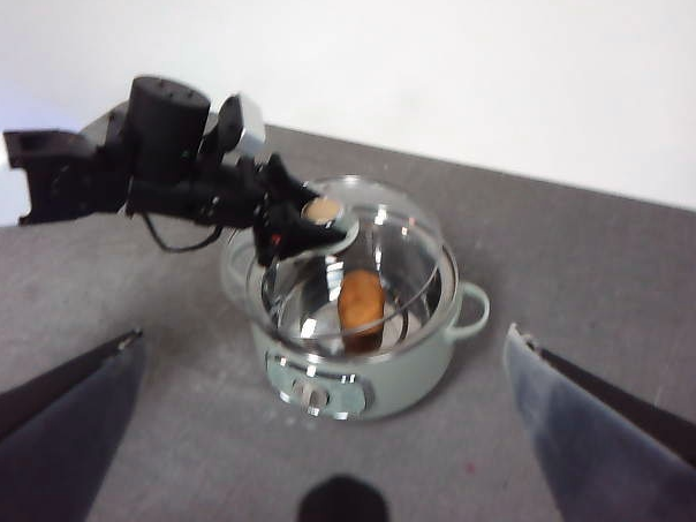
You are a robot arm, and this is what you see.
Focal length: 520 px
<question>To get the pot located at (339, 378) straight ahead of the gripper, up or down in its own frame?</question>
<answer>down</answer>
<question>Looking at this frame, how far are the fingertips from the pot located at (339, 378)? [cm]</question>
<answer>39.0</answer>
